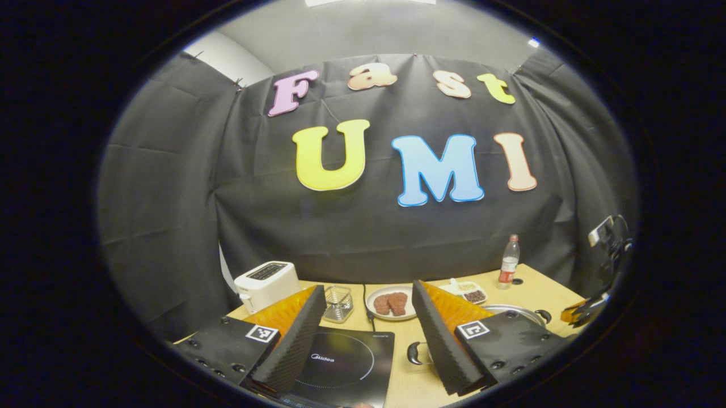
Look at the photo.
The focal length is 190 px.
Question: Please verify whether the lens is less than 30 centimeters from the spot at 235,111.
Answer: No.

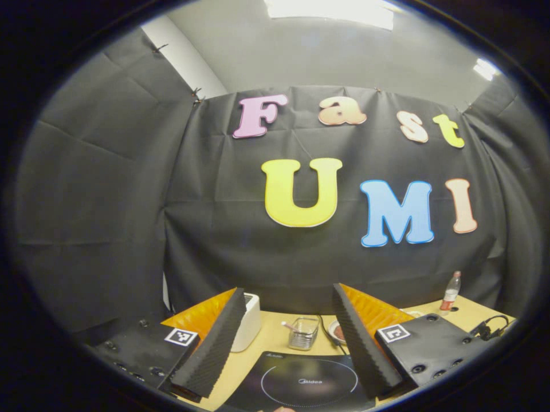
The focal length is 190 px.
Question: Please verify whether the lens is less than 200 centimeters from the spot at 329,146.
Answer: Yes.

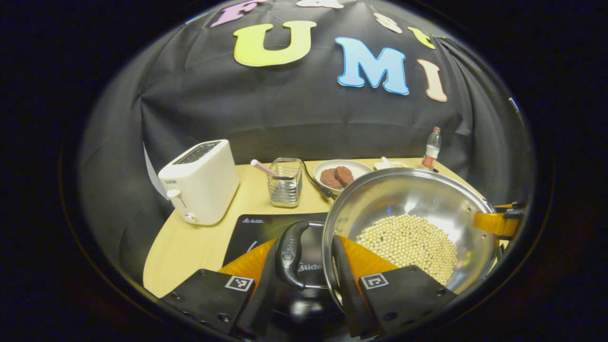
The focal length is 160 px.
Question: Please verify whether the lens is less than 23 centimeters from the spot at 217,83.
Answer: No.

